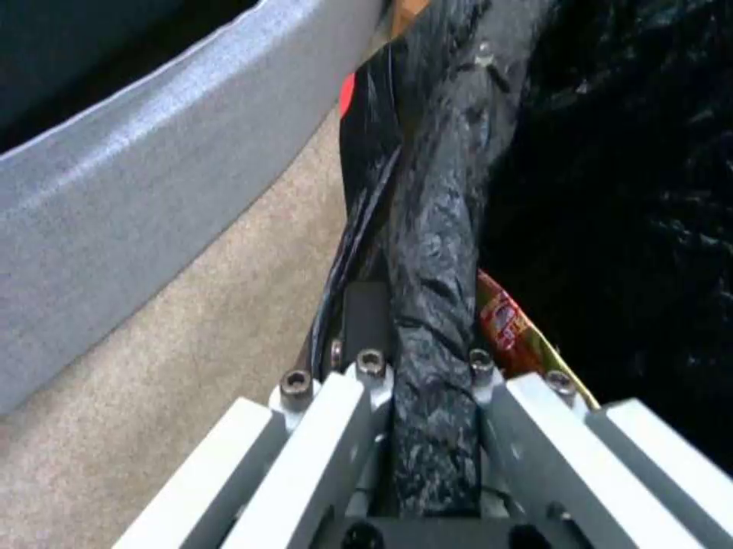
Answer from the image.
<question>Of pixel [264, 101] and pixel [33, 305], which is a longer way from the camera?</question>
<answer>pixel [264, 101]</answer>
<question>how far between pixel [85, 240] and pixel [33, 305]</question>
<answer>63 mm</answer>
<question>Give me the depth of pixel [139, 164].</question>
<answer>357 mm</answer>
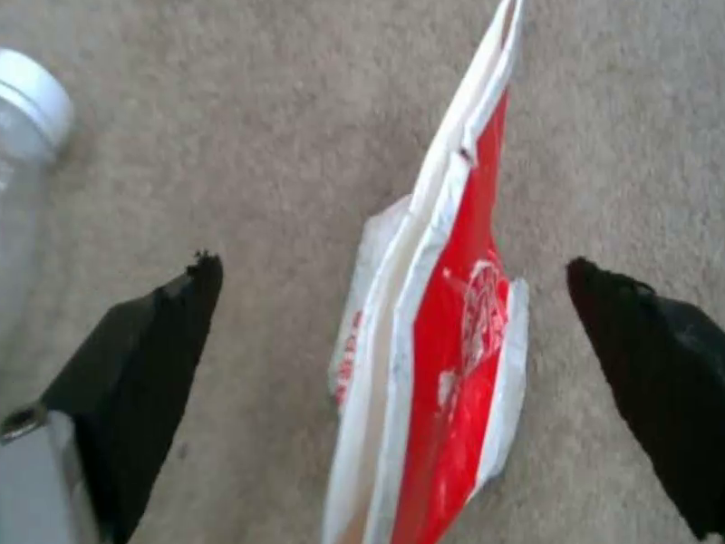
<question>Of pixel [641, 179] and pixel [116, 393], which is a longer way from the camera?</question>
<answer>pixel [641, 179]</answer>
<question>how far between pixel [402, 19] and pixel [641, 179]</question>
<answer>148 mm</answer>
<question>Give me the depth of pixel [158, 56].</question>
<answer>225 mm</answer>
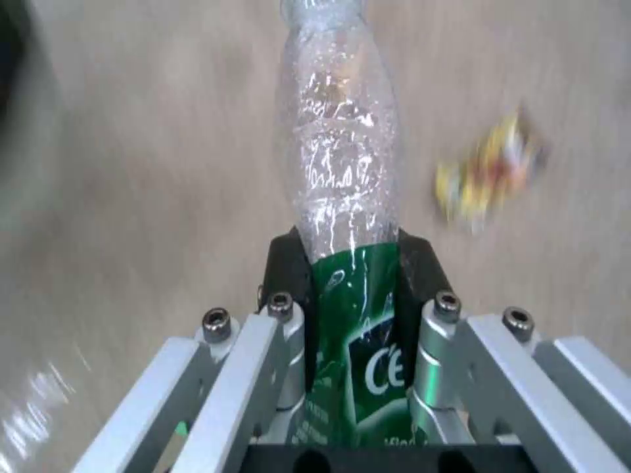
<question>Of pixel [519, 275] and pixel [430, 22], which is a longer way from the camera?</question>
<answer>pixel [430, 22]</answer>
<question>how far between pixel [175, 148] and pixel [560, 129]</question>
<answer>610 mm</answer>
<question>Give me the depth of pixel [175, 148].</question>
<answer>462 mm</answer>
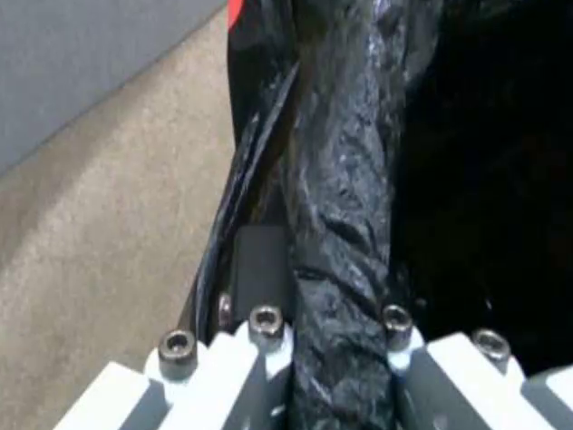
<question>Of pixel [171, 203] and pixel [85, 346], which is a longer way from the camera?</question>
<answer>pixel [171, 203]</answer>
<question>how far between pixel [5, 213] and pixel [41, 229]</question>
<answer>44 mm</answer>
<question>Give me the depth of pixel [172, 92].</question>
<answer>609 mm</answer>
